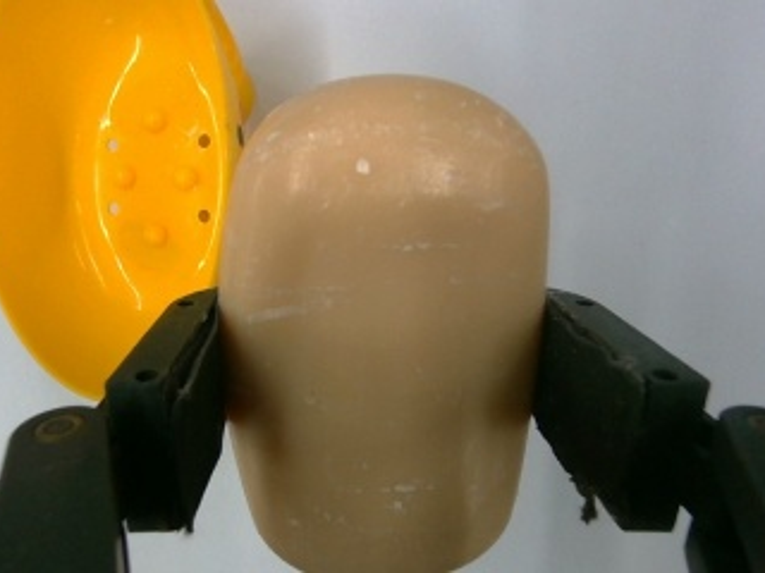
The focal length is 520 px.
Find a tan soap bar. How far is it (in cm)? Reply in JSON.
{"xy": [388, 223], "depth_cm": 7.5}
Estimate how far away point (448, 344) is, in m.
0.080
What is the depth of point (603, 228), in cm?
17.2
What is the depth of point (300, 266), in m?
0.079
